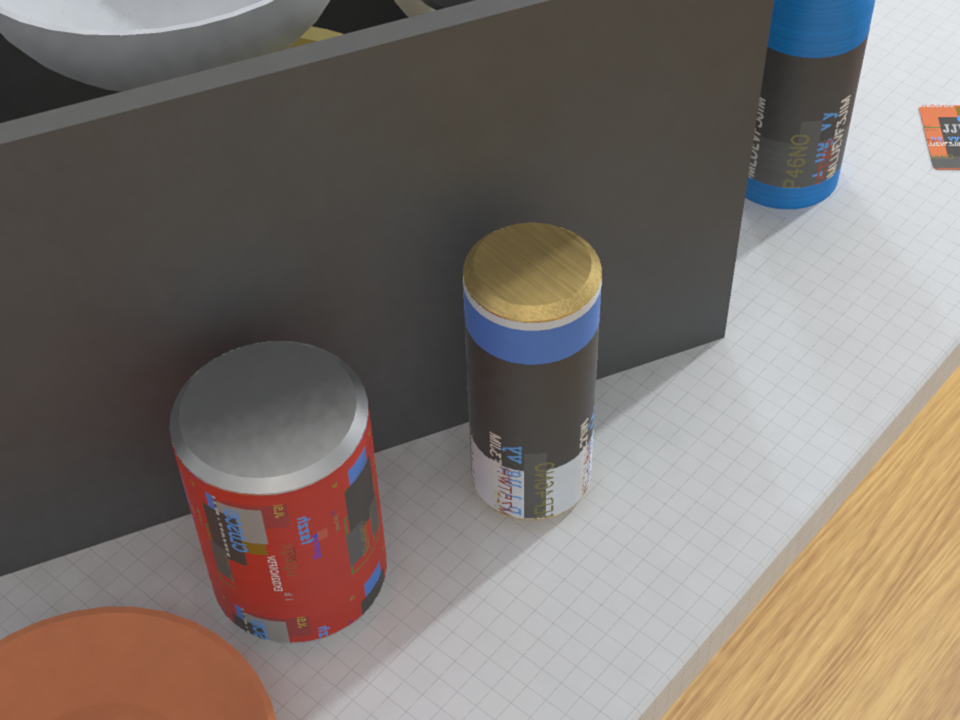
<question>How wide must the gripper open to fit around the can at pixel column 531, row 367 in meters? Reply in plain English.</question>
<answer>Probably around 0.051 m.</answer>
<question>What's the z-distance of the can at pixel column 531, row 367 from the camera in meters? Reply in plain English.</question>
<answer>Close to 0.578 m.</answer>
